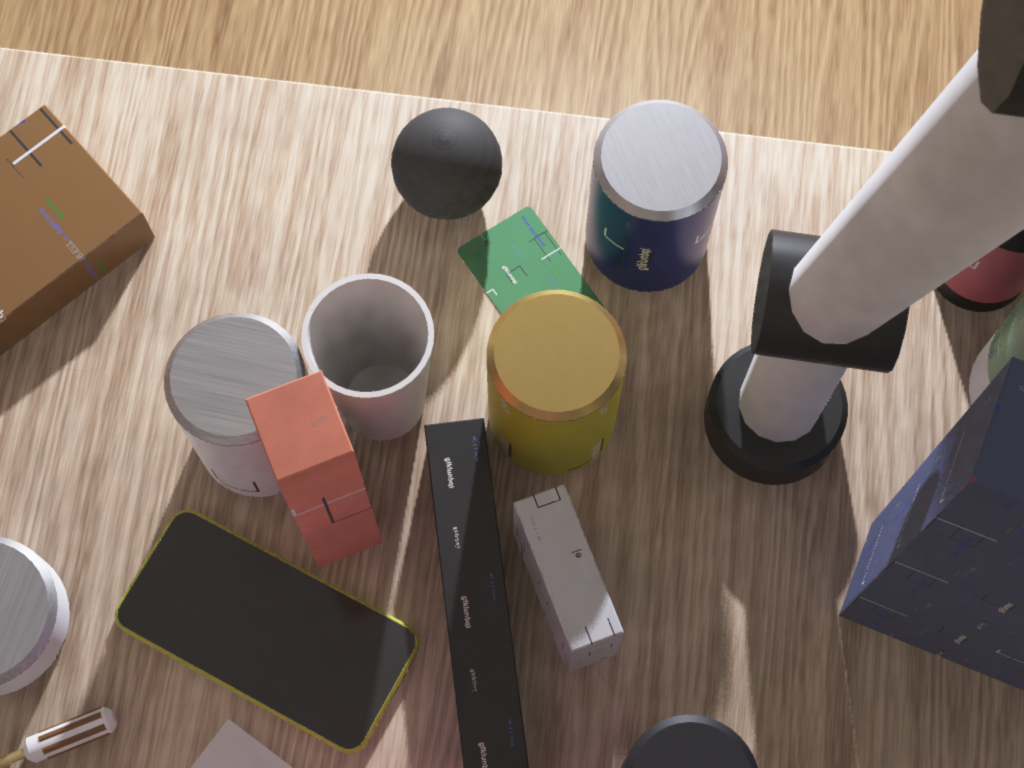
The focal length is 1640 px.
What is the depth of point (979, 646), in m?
0.868
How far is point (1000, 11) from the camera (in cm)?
34.5
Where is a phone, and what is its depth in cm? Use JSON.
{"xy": [268, 630], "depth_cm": 91.5}
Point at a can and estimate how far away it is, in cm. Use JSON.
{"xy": [554, 381], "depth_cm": 85.5}
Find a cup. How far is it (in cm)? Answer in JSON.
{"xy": [372, 352], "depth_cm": 95.5}
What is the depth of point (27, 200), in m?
0.971
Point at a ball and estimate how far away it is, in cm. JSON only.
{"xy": [446, 163], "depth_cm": 94.8}
